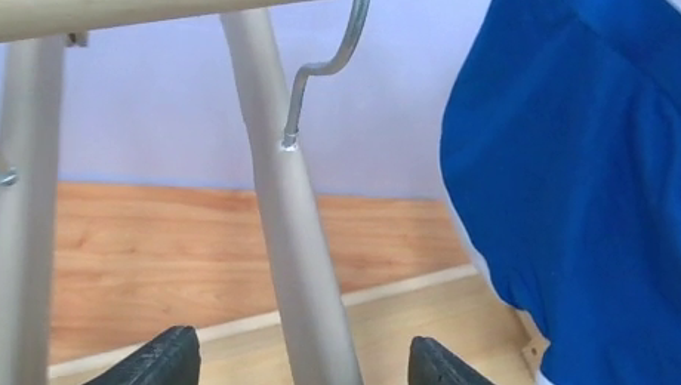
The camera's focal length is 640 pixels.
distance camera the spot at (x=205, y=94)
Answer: 66.3 cm.
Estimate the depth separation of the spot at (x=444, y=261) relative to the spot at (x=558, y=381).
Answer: 34.5 cm.
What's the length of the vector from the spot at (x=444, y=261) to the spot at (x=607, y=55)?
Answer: 45.6 cm.
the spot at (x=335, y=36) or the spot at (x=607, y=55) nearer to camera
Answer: The spot at (x=607, y=55).
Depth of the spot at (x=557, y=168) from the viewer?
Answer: 37.3 cm.
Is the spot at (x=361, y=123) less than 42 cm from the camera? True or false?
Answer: False.
